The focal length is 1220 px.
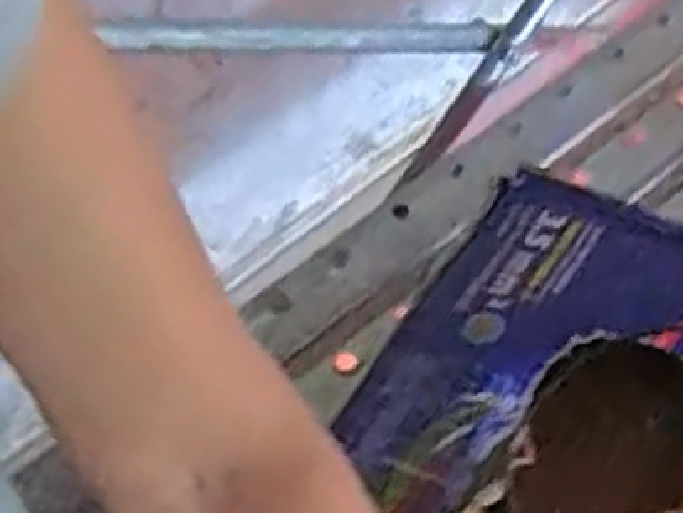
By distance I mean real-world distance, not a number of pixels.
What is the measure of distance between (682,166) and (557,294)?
0.694ft

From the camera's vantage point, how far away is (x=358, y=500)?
43.2cm

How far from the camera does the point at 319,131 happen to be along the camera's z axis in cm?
120.1

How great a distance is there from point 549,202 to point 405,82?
1.860 ft

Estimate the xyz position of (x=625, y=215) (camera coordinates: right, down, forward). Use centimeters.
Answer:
(16.1, -2.4, 69.0)

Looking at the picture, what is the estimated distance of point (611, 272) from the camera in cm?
66.7

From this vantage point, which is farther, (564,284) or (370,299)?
(370,299)

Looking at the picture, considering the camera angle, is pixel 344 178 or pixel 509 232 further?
pixel 344 178

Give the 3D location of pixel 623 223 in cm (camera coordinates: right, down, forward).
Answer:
(15.9, -1.9, 68.4)

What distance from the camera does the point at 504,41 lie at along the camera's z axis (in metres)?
0.897

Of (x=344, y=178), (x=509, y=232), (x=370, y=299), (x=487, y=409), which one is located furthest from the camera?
(x=344, y=178)

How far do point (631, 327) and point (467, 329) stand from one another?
0.087m

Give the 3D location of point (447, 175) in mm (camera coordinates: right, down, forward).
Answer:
(74, -57, 853)

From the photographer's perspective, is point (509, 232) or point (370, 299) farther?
point (370, 299)

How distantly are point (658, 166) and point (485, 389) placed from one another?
0.934ft

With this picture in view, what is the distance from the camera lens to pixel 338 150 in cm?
123.0

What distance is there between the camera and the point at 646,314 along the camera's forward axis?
641 mm

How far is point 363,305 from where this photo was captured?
0.786 meters

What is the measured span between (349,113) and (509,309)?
0.589 meters

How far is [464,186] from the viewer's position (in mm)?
845

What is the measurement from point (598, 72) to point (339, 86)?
1.159 ft

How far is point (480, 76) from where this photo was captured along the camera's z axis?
0.898 metres

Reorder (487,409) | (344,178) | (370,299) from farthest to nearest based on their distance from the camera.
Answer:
1. (344,178)
2. (370,299)
3. (487,409)
